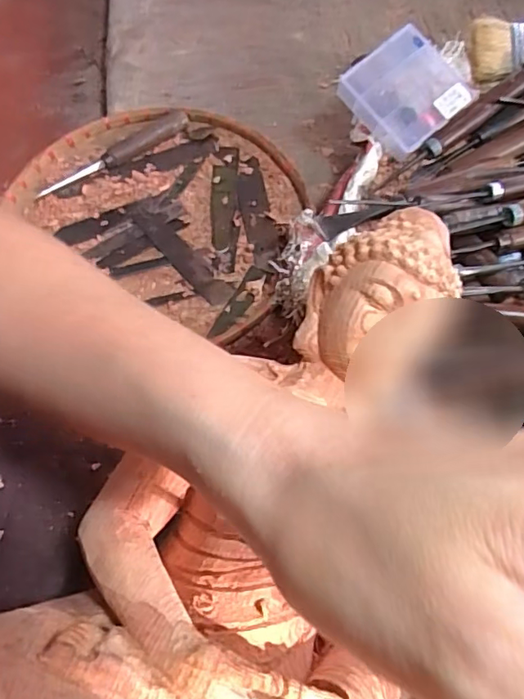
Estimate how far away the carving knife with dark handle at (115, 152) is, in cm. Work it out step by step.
Edges: (40, 199), (187, 115)
Actual size ~ 17.2 cm
Size in pixels = sqrt((187 - 40)**2 + (199 - 115)**2) = 169 px
Focal length ~ 530 px
Depth = focal length * actual size / size in pixels = 530 * 17.2 / 169 = 53.9 cm
